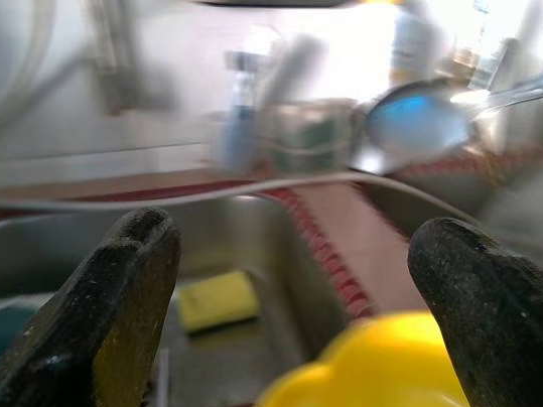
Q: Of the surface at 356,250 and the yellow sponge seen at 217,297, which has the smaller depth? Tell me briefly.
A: Going with the surface at 356,250.
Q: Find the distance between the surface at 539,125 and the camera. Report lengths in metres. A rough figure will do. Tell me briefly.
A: 0.60m or so.
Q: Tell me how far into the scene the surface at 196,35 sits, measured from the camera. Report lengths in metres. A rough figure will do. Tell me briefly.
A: The depth is 0.51m.
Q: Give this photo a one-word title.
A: Kitchen
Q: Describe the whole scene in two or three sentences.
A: A gripper with two dark, worn fingers is held over a metal sink with a yellow sponge in it, and a shiny, bright yellow object is close to the camera at the bottom. A pale cord or hose runs across the view, and a metal spoon or ladle is at the upper right. Behind them are a counter with a red patterned border, some blurry containers and a white wall.
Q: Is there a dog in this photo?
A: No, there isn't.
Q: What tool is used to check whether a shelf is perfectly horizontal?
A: A spirit level
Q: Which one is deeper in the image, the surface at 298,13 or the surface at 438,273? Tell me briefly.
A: Looks like the surface at 298,13.
